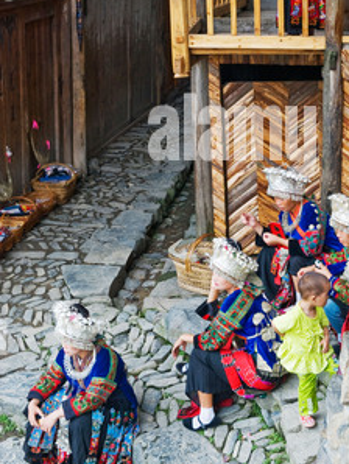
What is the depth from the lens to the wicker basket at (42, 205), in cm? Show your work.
Opposite edges: (32, 191), (49, 213)
Actual span across the line of sight ≈ 33.4 cm
Apparent span = sqrt((49 - 32)^2 + (213 - 191)^2) = 28 px
Focal length ≈ 890 px
Distance from the camera = focal length * actual span / apparent span = 890 * 33.4 / 28 = 1061.6 cm
